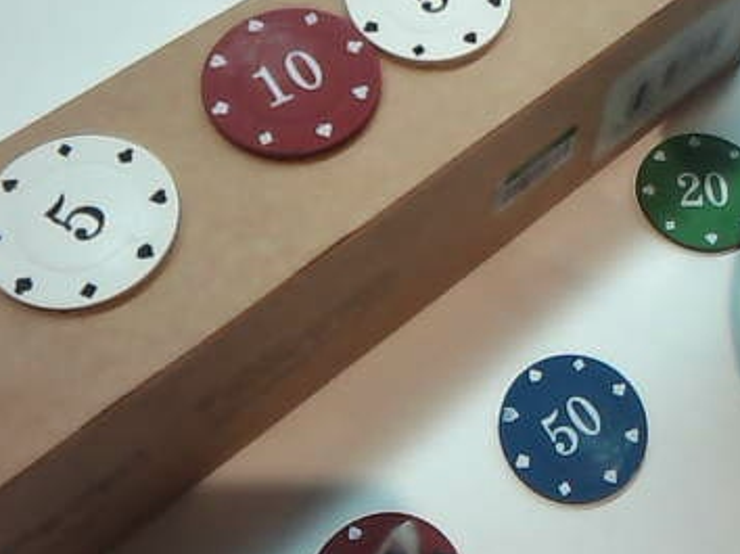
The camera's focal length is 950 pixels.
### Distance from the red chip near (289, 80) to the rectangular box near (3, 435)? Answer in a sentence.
Going straight from the rectangular box near (3, 435) to the red chip near (289, 80) covers 8.8 centimeters.

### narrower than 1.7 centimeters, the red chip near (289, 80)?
No.

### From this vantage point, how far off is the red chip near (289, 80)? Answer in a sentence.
The red chip near (289, 80) lies at roughly 20.5 centimeters from the camera.

